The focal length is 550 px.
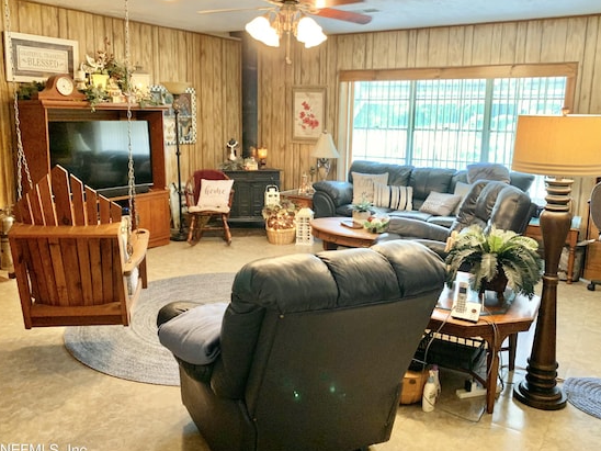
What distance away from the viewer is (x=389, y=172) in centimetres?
664

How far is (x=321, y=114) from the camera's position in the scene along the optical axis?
7364 millimetres

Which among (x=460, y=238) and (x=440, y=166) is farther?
(x=440, y=166)

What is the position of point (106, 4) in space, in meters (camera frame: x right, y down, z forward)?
(-1.89, -2.16, 5.30)

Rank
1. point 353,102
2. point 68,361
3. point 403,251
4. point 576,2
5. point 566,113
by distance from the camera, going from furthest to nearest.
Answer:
point 353,102
point 576,2
point 68,361
point 566,113
point 403,251

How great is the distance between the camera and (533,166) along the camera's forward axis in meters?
2.70

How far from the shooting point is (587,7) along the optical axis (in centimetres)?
505

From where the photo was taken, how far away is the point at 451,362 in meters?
3.05

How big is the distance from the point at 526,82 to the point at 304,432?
516cm

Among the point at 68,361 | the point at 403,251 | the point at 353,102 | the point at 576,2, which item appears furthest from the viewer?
the point at 353,102

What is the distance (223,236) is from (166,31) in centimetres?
262

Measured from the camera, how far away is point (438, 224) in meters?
5.67

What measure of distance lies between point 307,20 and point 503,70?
3.26m

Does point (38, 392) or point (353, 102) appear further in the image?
point (353, 102)

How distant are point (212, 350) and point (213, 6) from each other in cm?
420

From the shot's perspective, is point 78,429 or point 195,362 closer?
point 195,362

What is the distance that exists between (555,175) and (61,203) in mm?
2560

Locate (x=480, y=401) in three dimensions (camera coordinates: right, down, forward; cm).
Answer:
(98, 95, 298)

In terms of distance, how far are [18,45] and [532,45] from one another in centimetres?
519

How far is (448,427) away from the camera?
274cm

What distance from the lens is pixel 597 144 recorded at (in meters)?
2.62

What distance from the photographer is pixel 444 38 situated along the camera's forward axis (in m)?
6.32

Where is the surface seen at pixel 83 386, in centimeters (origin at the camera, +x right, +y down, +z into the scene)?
(-122, 91, 312)
